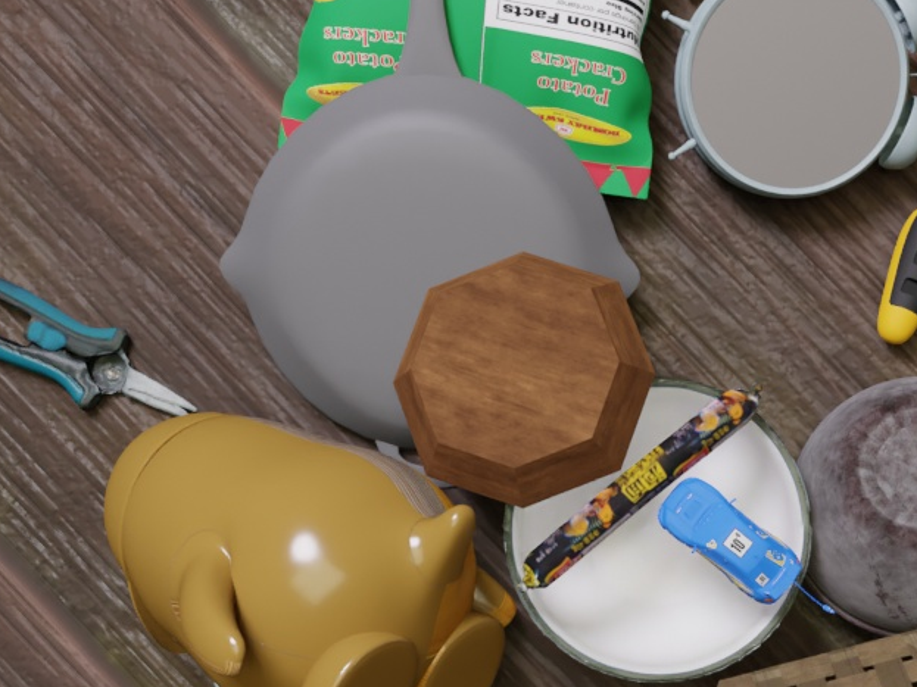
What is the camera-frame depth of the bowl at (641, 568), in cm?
70.4
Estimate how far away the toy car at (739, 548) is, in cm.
63.7
